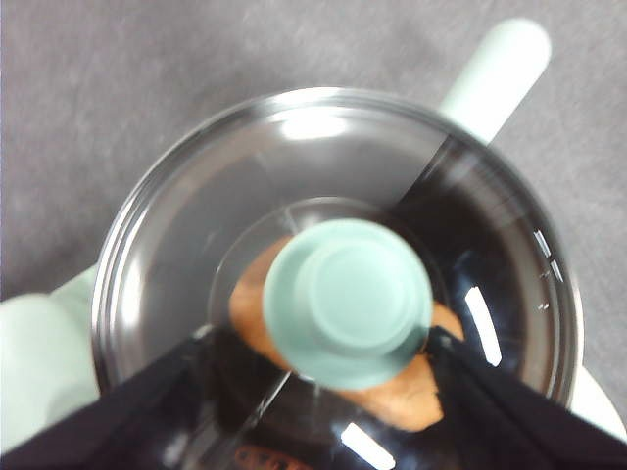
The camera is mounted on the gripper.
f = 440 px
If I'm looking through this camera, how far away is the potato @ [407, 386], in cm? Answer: It's 15.6 cm away.
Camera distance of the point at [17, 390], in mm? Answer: Depth: 194 mm.
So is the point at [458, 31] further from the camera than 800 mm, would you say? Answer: no
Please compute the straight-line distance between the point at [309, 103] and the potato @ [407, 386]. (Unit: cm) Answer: approx 10.8 cm
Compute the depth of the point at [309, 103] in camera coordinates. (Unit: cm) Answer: Estimated at 16.5 cm.
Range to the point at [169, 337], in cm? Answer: 16.1 cm, roughly.
